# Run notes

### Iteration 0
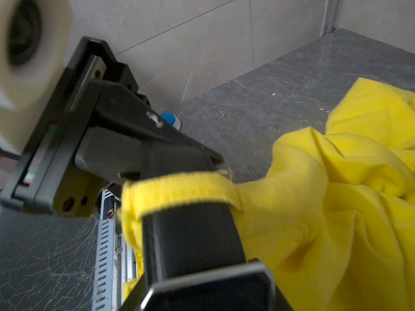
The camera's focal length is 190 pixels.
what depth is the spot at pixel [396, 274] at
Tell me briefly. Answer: I'd estimate 19.1 centimetres.

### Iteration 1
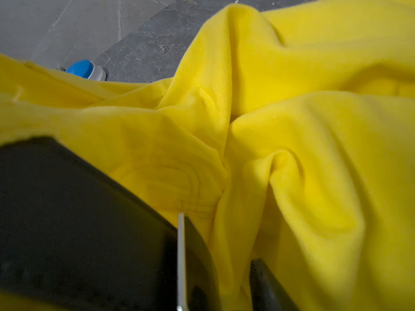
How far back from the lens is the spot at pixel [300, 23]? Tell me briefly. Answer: The depth is 15.0 centimetres.
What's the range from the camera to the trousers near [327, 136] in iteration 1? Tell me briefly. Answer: About 10.6 centimetres from the camera.
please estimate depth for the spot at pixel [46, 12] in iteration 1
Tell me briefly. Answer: Estimated at 41.0 centimetres.
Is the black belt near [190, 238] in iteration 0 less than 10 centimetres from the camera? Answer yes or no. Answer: Yes
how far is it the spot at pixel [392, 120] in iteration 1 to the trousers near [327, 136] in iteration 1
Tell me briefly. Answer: approx 3.5 centimetres
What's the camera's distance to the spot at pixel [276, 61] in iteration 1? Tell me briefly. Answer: Estimated at 14.0 centimetres.
